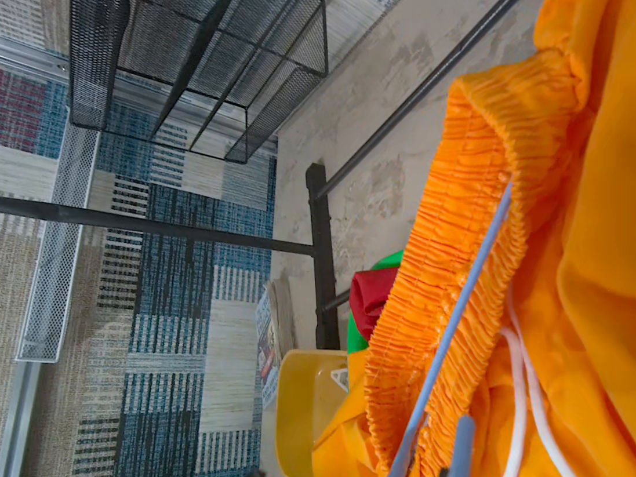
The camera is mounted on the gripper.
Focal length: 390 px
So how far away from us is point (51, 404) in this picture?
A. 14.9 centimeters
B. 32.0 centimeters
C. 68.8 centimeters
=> C
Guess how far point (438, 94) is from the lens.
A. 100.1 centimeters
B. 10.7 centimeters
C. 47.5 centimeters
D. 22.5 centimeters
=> C
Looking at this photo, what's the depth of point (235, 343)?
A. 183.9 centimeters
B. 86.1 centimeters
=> B
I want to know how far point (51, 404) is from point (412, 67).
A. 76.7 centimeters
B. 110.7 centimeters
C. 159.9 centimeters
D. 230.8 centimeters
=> A
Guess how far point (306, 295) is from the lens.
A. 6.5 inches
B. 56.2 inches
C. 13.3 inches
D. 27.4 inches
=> D
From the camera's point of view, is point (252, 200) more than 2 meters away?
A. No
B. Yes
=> A
